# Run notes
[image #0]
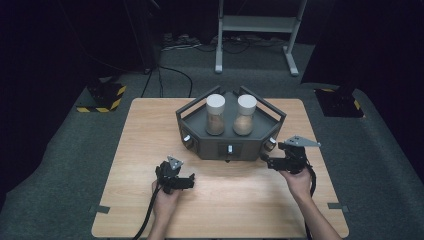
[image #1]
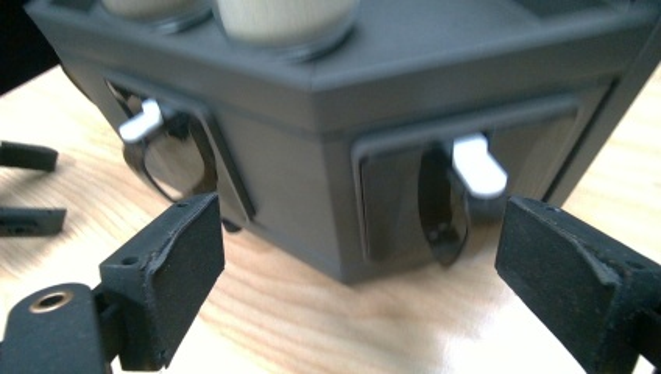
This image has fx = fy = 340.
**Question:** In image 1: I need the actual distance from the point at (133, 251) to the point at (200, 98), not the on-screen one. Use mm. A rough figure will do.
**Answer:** 85 millimetres.

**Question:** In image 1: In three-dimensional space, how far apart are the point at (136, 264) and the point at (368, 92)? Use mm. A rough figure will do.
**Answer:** 74 millimetres.

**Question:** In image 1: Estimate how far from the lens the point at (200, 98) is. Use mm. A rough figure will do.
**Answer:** 134 millimetres.

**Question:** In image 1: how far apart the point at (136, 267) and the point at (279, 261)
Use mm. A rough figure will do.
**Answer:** 153 millimetres.

